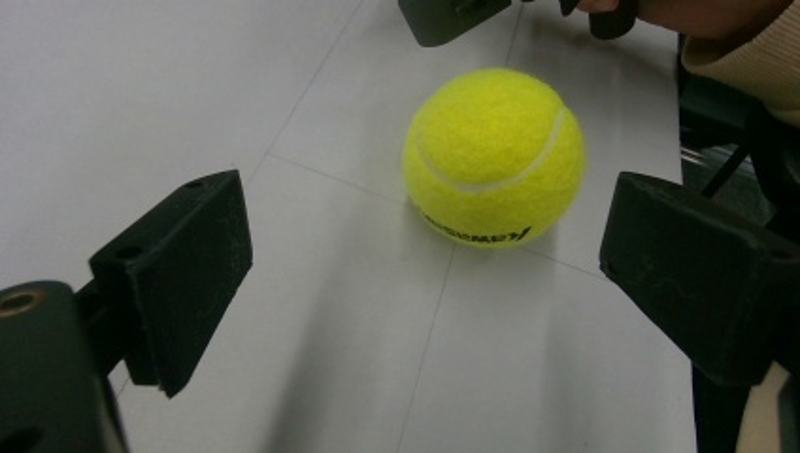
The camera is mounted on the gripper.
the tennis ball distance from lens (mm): 129
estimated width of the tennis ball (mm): 63
